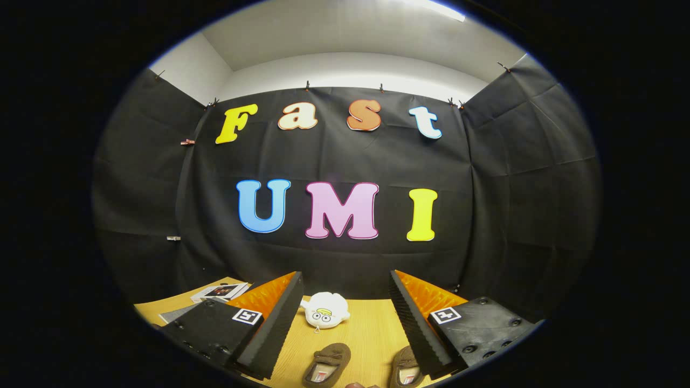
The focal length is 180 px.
Question: The spot at pixel (442, 241) — depth?
A: 158.8 centimeters
B: 89.3 centimeters
Answer: B

Question: At what distance from the camera does the spot at pixel (361, 148) appear?
A: 48.8 centimeters
B: 25.4 centimeters
C: 93.7 centimeters
Answer: C

Question: Tell me how far into the scene the spot at pixel (377, 114) sits, measured from the camera.
A: 754.9 centimeters
B: 384.2 centimeters
C: 195.5 centimeters
D: 99.5 centimeters
Answer: D

